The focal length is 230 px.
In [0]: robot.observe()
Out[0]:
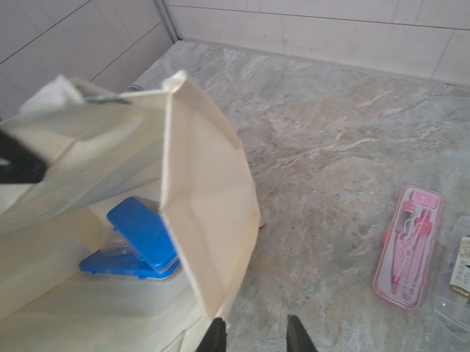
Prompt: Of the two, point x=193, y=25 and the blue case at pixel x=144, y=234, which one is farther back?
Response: Point x=193, y=25

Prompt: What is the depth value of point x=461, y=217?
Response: 28.5 centimetres

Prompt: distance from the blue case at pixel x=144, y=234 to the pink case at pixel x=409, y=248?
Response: 35.7 centimetres

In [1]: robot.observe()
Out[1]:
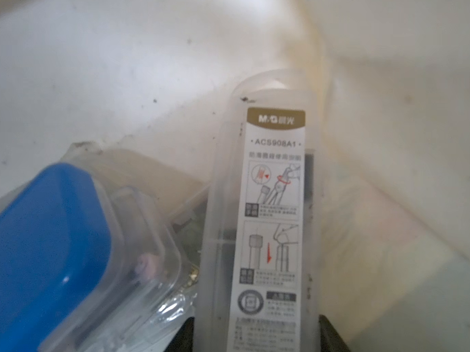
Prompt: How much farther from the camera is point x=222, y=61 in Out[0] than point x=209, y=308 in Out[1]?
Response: 58.0 centimetres

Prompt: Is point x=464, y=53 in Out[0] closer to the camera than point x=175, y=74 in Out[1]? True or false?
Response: False

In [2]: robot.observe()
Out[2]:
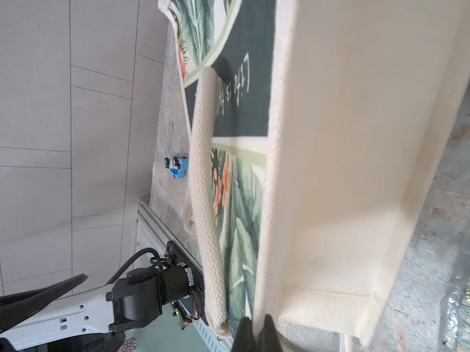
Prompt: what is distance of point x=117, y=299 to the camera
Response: 38.5 centimetres

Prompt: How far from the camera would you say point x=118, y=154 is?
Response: 64.7 centimetres

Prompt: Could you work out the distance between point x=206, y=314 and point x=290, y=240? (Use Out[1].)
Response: 3.8 centimetres

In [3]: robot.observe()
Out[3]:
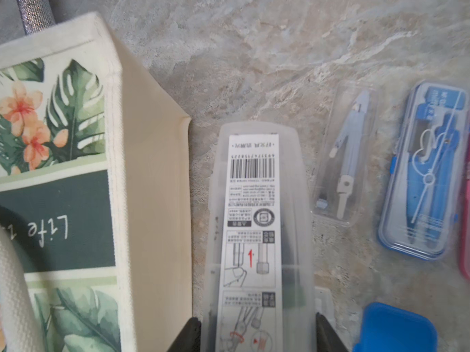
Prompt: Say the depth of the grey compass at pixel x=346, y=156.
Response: 22.3 centimetres

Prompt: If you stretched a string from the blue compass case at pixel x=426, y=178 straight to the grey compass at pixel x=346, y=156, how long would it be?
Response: 6.8 centimetres

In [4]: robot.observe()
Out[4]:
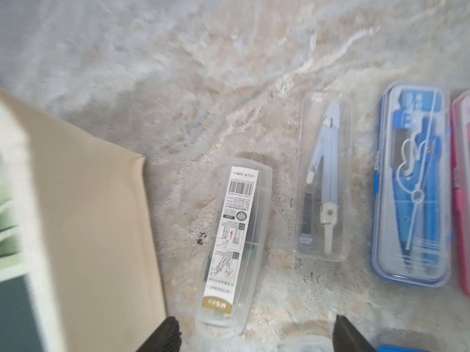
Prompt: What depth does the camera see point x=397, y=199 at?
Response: 16.8 centimetres

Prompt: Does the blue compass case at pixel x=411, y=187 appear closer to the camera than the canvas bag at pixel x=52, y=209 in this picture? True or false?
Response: False

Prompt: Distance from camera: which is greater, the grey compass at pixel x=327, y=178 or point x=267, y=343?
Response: The grey compass at pixel x=327, y=178

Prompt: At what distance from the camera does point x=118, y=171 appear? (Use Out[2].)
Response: 66.1 centimetres

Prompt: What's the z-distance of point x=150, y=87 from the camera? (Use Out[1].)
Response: 10.4 centimetres

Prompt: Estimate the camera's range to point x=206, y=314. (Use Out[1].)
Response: 7.9 centimetres

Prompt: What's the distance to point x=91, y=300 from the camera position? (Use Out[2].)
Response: 37.5 centimetres

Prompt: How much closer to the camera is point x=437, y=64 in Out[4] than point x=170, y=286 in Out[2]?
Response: 24.0 centimetres

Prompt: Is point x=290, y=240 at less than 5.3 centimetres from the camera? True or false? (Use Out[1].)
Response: False

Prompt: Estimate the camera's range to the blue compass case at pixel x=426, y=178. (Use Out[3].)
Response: 18.5 centimetres

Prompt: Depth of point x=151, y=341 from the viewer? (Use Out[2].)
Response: 69.0 centimetres

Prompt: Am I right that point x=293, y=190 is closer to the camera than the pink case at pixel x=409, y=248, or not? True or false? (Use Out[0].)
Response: False

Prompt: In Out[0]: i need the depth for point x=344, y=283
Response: 28.5 centimetres

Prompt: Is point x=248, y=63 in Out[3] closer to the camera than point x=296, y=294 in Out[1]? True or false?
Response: False

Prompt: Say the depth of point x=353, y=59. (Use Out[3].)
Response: 25.8 centimetres

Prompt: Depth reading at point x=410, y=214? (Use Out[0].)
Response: 30.3 centimetres

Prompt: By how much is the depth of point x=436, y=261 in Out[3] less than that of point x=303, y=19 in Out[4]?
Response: 7.8 centimetres

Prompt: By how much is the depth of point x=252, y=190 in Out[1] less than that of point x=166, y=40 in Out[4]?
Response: 20.2 centimetres

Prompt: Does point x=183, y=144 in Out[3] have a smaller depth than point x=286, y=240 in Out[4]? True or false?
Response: False

